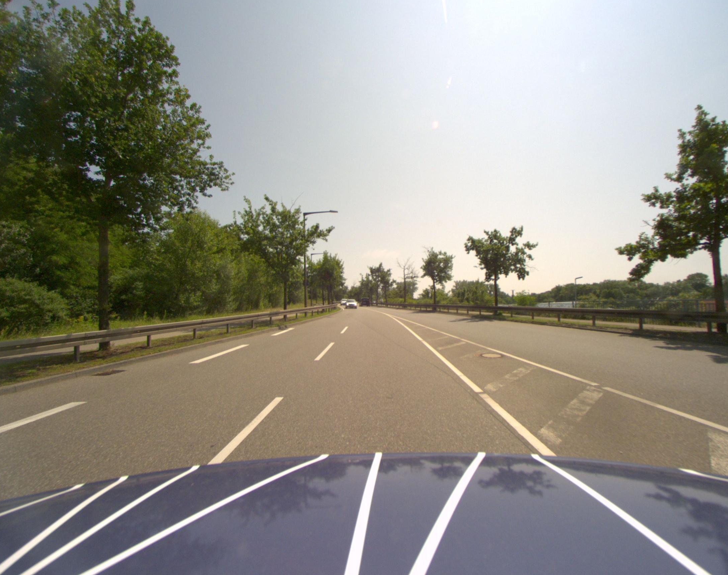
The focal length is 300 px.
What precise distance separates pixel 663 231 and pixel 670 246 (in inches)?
25.6

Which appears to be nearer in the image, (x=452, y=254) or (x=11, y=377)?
(x=11, y=377)

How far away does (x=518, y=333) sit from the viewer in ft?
40.3

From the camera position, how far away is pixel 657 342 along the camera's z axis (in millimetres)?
9003

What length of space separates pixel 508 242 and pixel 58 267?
27.2 metres

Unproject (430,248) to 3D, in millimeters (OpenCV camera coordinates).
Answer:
(7322, -4214, 32764)

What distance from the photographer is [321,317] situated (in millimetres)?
24037

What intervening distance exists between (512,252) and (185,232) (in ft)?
72.4

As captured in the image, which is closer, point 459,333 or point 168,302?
point 459,333

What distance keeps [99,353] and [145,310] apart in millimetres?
12257

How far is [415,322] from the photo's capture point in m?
19.2

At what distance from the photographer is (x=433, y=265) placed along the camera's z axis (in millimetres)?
32443

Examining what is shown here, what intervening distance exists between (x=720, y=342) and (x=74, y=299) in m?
26.8

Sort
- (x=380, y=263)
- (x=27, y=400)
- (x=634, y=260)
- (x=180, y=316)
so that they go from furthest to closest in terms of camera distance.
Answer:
(x=380, y=263) → (x=180, y=316) → (x=634, y=260) → (x=27, y=400)

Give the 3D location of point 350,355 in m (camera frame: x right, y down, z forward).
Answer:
(-0.36, 2.03, 9.02)

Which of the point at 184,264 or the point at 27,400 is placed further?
the point at 184,264

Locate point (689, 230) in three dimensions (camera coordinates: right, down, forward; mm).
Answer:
(10132, -1757, 9025)

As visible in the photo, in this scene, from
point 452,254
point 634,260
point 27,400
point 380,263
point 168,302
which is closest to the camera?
point 27,400

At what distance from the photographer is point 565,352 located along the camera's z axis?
323 inches

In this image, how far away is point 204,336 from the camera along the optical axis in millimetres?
13806

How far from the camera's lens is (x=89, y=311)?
57.8 feet

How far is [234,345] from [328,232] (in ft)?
30.8

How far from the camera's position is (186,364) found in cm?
870
